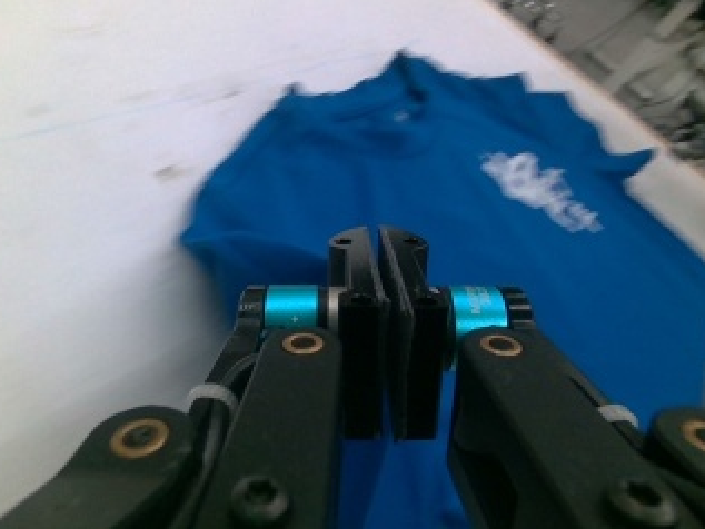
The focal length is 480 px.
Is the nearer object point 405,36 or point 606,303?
point 606,303

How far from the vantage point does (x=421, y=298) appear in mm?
86

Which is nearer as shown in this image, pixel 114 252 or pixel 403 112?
pixel 114 252

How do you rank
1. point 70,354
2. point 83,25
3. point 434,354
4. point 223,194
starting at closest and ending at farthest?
point 434,354
point 70,354
point 223,194
point 83,25

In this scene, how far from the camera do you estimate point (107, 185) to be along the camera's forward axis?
190 mm

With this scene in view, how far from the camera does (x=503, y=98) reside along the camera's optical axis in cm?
39.2

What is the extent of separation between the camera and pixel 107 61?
0.767 ft

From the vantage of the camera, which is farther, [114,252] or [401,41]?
[401,41]

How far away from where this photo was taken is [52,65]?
216 mm

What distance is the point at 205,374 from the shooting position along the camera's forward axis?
163mm

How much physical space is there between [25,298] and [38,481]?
0.190ft

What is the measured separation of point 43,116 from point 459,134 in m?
0.250

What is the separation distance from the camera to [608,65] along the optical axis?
110.93 inches

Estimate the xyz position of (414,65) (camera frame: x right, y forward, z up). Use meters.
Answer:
(0.044, 0.348, 0.143)

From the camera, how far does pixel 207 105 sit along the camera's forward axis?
246 mm

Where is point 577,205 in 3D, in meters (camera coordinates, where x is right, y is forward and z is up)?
(0.161, 0.353, 0.042)

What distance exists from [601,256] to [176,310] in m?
0.275

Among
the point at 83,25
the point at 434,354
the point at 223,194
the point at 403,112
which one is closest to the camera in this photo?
the point at 434,354

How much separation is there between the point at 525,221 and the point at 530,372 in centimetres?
25.8

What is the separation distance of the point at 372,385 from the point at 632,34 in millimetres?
3601

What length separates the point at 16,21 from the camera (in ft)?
0.732

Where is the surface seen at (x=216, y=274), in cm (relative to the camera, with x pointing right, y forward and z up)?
(-5.3, 18.5, -0.4)

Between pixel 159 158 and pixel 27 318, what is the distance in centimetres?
9.1
